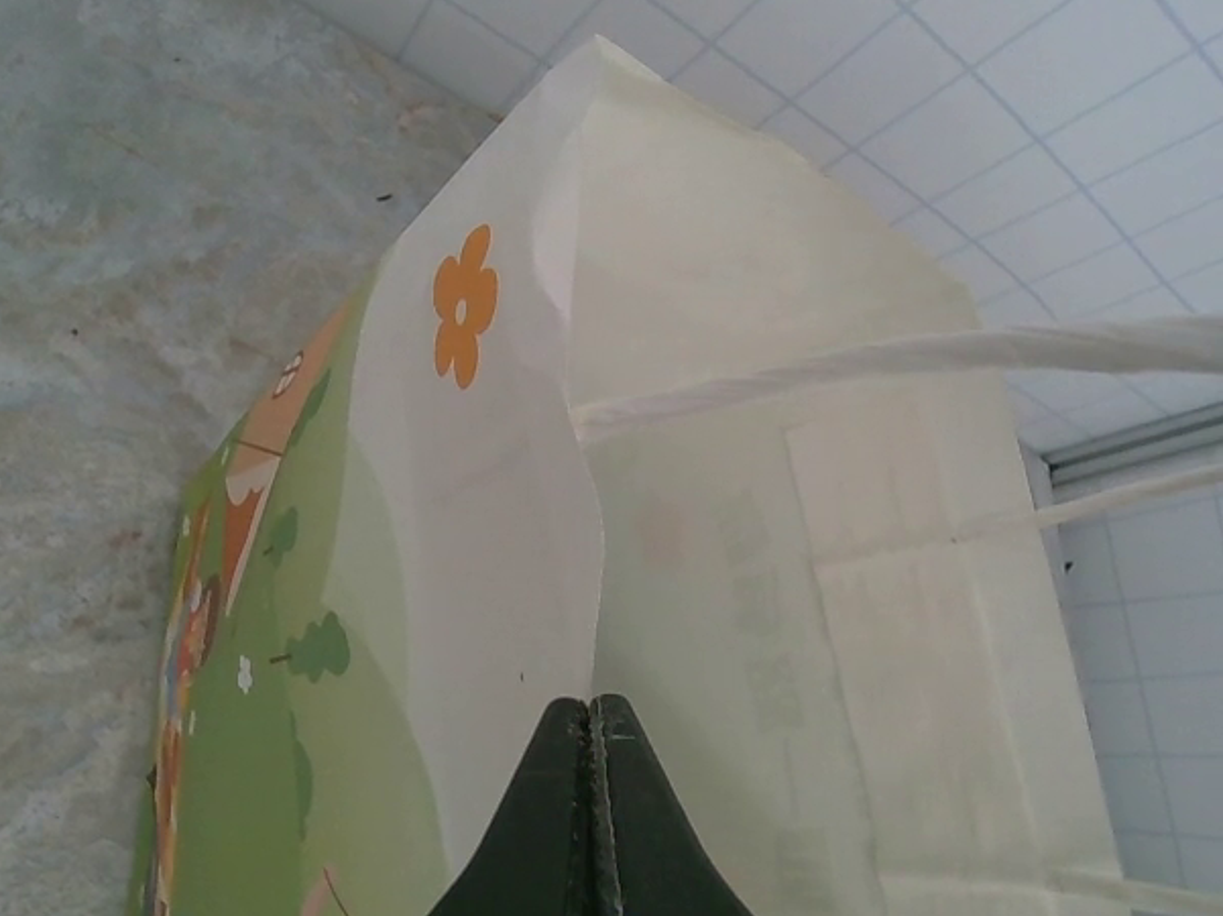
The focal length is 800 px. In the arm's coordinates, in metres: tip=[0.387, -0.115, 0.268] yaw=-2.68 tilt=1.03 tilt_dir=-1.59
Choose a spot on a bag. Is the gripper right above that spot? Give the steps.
Bag: pixel (410, 536)
Spot straight below the gripper: (480, 746)
Gap right in the image ≈ -0.009 m
Gap up in the image ≈ 0.033 m
Image right, in the arm's axes = (cos(yaw), sin(yaw)) = (cos(-2.68), sin(-2.68)) = (-0.895, -0.445)
Image up, in the arm's axes = (-sin(yaw), cos(yaw)) = (0.445, -0.895)
Move = gap right * image right + gap up * image up = -0.009 * (-0.895, -0.445) + 0.033 * (0.445, -0.895) = (0.023, -0.026) m
New position = tip + move = (0.387, -0.115) + (0.023, -0.026) = (0.410, -0.141) m
Length of the move = sqrt(0.023^2 + (-0.026)^2) = 0.035 m
Lined up (within 0.02 m)? 0.035 >= 0.02, so no
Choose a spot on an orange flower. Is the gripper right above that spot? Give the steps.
Orange flower: pixel (464, 281)
Spot straight below the gripper: (480, 746)
Gap right in the image ≈ -0.014 m
Gap up in the image ≈ 0.067 m
Image right, in the arm's axes = (cos(yaw), sin(yaw)) = (cos(-2.68), sin(-2.68)) = (-0.895, -0.445)
Image up, in the arm's axes = (-sin(yaw), cos(yaw)) = (0.445, -0.895)
Move = gap right * image right + gap up * image up = -0.014 * (-0.895, -0.445) + 0.067 * (0.445, -0.895) = (0.042, -0.054) m
New position = tip + move = (0.387, -0.115) + (0.042, -0.054) = (0.429, -0.169) m
Length of the move = sqrt(0.042^2 + (-0.054)^2) = 0.068 m
Lined up (within 0.02 m)? 0.068 >= 0.02, so no
